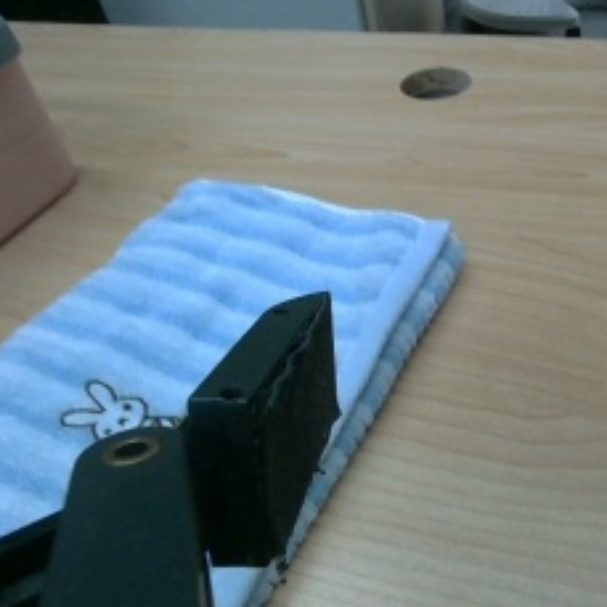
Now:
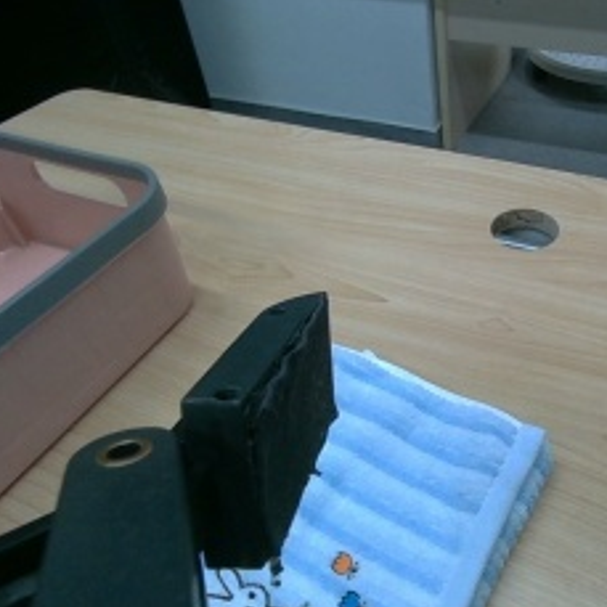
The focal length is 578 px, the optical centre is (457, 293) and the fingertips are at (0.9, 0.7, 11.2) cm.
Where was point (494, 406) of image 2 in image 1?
[396, 210]
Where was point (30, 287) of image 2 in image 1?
out of view
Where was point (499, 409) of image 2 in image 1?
[401, 211]
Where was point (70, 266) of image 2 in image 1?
out of view
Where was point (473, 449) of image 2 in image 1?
[373, 248]
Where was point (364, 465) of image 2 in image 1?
[256, 280]
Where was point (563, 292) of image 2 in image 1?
[476, 128]
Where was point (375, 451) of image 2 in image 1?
[268, 267]
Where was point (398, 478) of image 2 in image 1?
[294, 288]
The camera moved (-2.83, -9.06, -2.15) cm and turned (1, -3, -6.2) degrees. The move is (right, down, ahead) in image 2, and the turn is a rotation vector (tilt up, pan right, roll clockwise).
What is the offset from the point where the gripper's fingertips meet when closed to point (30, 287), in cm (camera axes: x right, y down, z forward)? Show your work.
Same point in image 1: out of view, so can't triangulate
Estimated depth ~ 25.9 cm
Right of the camera ~ -19.3 cm
Down from the camera ~ -0.3 cm
Offset = (right, down, depth) - fingertips = (-19.3, -0.3, 25.9) - (0.9, 0.7, 11.2) = (-20.2, -1.0, 14.7) cm
Would the fingertips close on that exact spot? no
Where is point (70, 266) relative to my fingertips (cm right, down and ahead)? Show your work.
Same point in image 1: out of view, so can't triangulate
Estimated depth ~ 27.4 cm
Right of the camera ~ -18.5 cm
Down from the camera ~ -1.3 cm
Offset = (right, down, depth) - fingertips = (-18.5, -1.3, 27.4) - (0.9, 0.7, 11.2) = (-19.4, -2.0, 16.2) cm
Would the fingertips close on that exact spot? no
